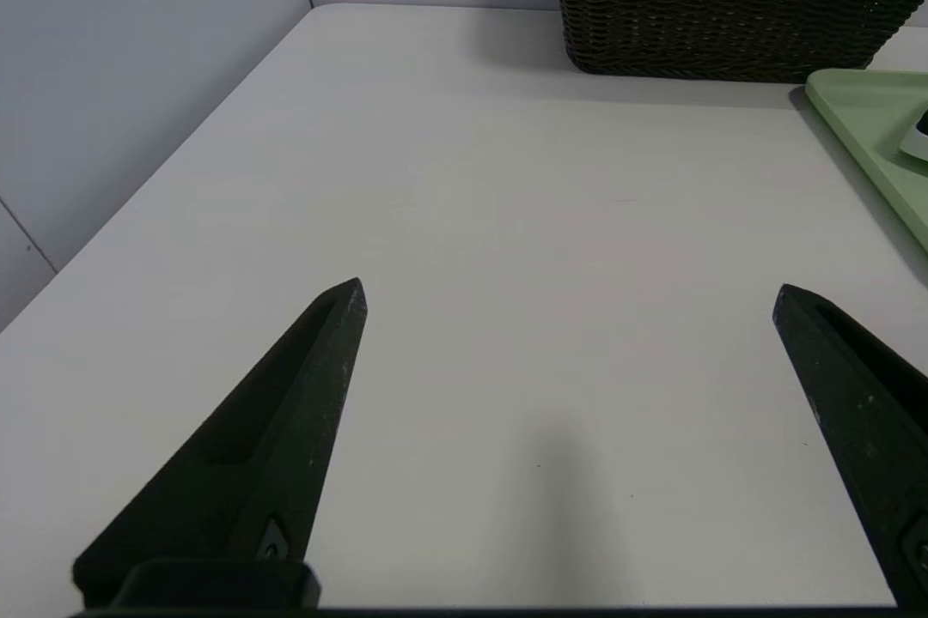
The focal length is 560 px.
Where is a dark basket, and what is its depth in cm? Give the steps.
Pixel: (692, 39)
Edges: (565, 41), (885, 41)
Apparent size = 885 − 565 = 320 px
Physical size ≈ 23.6 cm
Distance from the camera = focal length × physical size / apparent size = 560 × 23.6 / 320 = 41.3 cm
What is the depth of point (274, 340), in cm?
23.2
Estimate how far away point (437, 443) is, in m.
0.199
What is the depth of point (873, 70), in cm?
42.6
